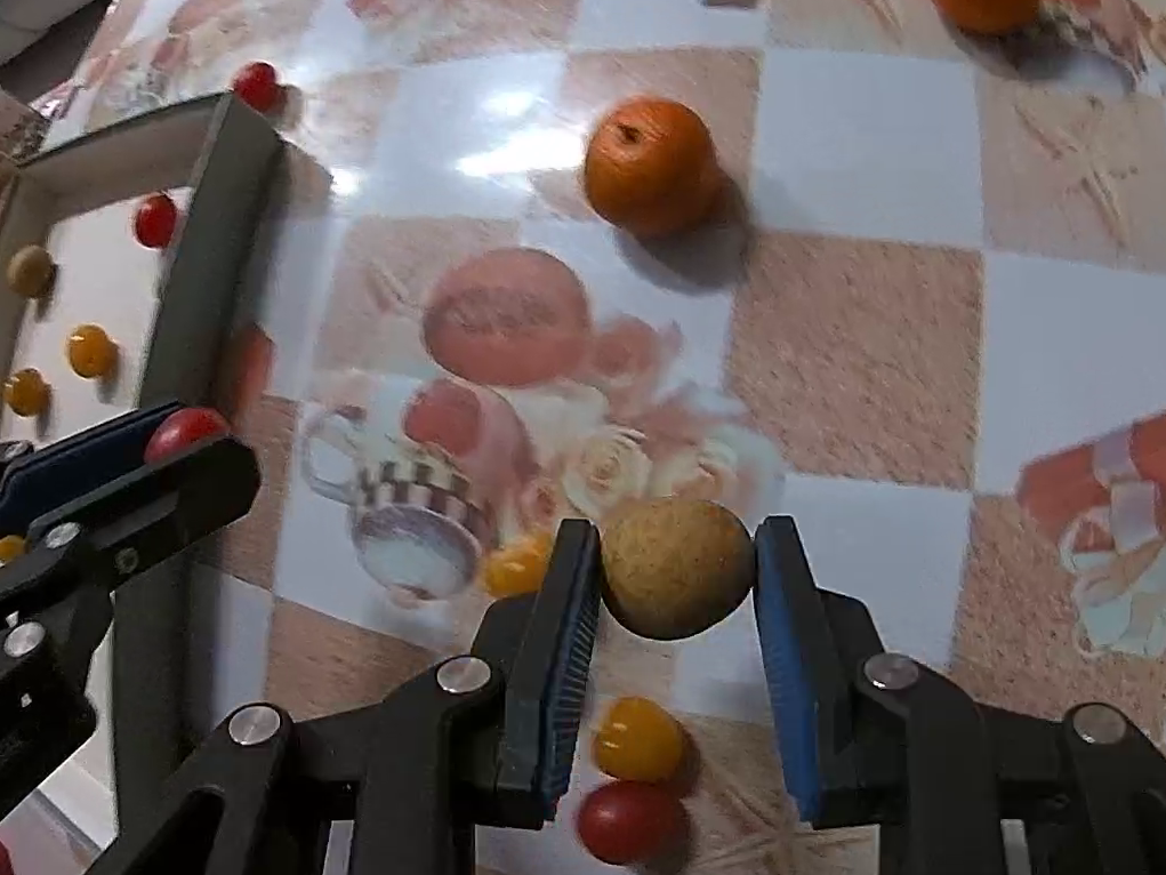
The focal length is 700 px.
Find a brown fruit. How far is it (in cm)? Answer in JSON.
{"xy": [674, 556], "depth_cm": 10.7}
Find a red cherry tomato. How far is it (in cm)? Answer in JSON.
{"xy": [622, 820], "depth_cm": 13.8}
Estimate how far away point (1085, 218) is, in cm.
16.9
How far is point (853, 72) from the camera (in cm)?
19.3
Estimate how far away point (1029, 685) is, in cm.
14.3
